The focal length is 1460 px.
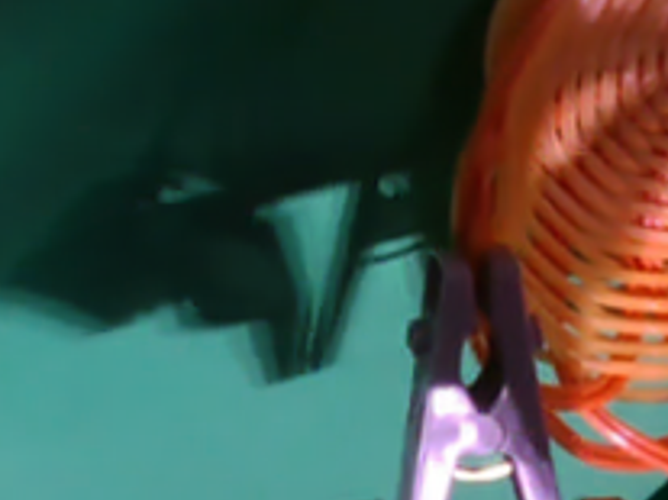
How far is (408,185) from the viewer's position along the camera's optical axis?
0.245 meters

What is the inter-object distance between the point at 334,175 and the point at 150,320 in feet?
0.127

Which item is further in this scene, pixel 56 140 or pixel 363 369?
pixel 363 369

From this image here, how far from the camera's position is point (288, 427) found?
0.874 ft

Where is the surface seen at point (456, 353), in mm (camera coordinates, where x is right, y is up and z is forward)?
(16, -14, 197)

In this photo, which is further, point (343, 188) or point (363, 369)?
point (363, 369)

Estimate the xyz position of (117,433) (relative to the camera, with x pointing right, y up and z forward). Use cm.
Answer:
(-3.8, -3.2, 25.2)

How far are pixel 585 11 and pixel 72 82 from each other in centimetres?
7.7

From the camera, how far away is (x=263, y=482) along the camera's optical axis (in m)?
0.272

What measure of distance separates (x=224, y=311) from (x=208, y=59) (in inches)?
1.89

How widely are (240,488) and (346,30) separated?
9.4 cm

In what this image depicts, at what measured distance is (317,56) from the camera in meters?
0.224

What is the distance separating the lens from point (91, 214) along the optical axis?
0.224m

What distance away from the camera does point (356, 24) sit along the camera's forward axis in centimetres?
22.3

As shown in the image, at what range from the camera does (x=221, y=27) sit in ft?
0.703

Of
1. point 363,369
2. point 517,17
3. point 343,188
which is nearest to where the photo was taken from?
point 517,17

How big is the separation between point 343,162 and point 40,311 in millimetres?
55

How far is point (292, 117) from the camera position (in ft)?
0.749

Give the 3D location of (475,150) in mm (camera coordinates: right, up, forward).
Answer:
(19, 13, 194)

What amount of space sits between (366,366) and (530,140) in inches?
2.44

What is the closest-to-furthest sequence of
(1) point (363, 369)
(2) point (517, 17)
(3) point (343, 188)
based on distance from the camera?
(2) point (517, 17), (3) point (343, 188), (1) point (363, 369)

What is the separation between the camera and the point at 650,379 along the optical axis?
0.253m
